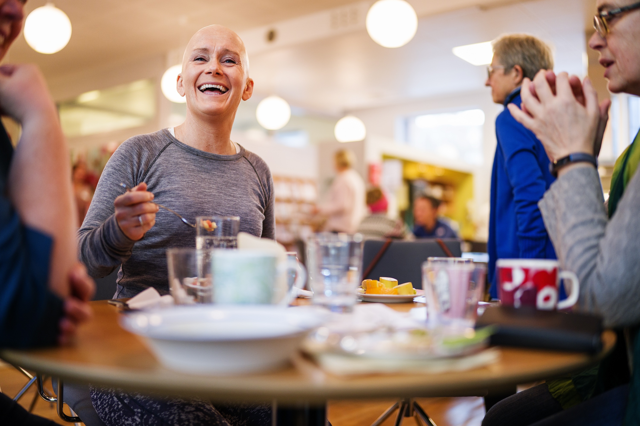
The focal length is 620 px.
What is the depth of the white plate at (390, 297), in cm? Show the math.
Opposite edges: (357, 293), (423, 294)
Actual size ≈ 13.0 cm
Size in the image = √((423 − 357)² + (294 − 293)²) = 66 px
Distance = focal length × actual size ÷ size in the image = 620 × 13.0 ÷ 66 = 122.1 cm
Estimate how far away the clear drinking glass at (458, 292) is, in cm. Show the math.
Opposite edges: (456, 257), (456, 323)
Actual size ≈ 9.5 cm
Size in the image = 323 − 257 = 66 px
Distance = focal length × actual size ÷ size in the image = 620 × 9.5 ÷ 66 = 89.2 cm
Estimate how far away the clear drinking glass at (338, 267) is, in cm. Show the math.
Opposite edges: (335, 233), (335, 311)
Actual size ≈ 11.9 cm
Size in the image = 311 − 233 = 78 px
Distance = focal length × actual size ÷ size in the image = 620 × 11.9 ÷ 78 = 94.6 cm
